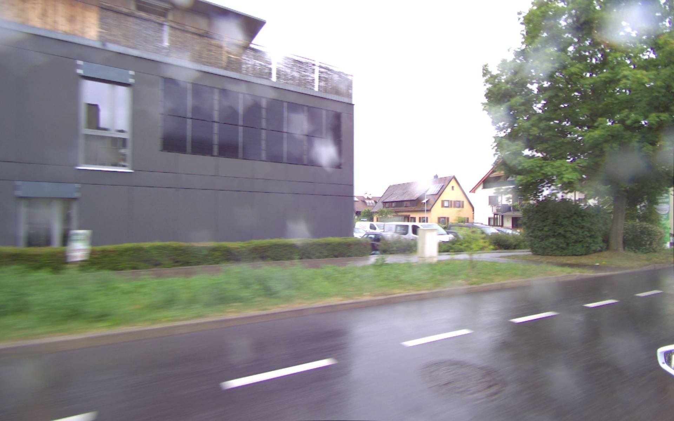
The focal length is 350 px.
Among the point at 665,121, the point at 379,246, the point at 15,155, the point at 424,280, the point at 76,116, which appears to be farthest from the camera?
the point at 379,246

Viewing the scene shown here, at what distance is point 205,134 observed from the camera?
11899mm

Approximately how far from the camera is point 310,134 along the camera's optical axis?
46.2ft

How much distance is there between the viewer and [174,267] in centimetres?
1014

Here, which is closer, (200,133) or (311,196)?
(200,133)

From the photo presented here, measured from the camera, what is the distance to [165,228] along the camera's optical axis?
11.2 metres

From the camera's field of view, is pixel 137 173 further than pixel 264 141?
No

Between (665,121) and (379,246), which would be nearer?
(665,121)

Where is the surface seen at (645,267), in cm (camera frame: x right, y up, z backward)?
(917, -157, -1035)

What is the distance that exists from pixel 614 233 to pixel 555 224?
2128 millimetres

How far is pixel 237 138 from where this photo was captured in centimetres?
1247

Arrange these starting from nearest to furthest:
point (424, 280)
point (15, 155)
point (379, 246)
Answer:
point (424, 280), point (15, 155), point (379, 246)

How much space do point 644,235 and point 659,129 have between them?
458 centimetres

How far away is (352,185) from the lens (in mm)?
15427

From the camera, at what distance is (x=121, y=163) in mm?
10928

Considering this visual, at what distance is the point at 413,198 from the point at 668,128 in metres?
45.8

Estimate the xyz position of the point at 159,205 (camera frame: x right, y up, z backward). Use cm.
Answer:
(-580, 23, -1115)

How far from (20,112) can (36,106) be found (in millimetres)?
397

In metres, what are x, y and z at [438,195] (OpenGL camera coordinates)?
(15.51, 2.61, -54.39)

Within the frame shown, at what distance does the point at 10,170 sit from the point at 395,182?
63.0m

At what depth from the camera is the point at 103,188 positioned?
10.3 m

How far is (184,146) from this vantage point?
11.6m

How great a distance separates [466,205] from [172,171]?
52.6 m
